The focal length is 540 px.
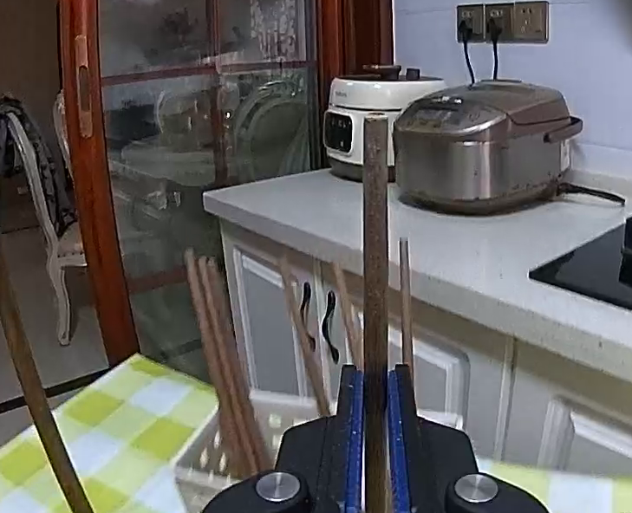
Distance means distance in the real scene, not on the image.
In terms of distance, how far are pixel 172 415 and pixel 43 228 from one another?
6.252 ft

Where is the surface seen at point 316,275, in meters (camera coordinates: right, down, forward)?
(0.001, 0.033, 0.901)

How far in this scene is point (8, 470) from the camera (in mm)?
454

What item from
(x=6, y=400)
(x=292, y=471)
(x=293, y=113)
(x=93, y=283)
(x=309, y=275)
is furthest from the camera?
(x=6, y=400)

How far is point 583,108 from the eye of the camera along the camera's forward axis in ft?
3.264

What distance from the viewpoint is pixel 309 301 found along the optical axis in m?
0.943

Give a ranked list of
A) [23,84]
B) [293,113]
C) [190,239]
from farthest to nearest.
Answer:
[23,84]
[293,113]
[190,239]

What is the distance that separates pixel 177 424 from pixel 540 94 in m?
0.790

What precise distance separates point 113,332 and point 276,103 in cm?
73.7

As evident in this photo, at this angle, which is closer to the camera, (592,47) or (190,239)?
(592,47)

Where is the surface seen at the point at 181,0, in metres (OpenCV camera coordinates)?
(-0.337, -0.614, 1.164)

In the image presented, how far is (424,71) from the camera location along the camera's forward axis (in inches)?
52.31

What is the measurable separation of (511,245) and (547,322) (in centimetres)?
23.0

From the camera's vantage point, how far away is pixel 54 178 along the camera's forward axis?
2.179m

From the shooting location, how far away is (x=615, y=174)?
0.971 meters

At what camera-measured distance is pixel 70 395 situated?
187.2 centimetres

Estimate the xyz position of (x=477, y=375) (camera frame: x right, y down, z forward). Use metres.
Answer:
(0.205, 0.154, 0.653)

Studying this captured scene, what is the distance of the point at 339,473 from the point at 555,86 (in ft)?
3.786

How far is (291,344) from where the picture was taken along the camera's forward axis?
1046mm

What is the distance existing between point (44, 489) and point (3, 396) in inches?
69.88

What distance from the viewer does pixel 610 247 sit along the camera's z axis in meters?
0.667

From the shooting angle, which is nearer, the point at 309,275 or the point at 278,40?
the point at 309,275

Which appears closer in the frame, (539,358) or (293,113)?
(539,358)
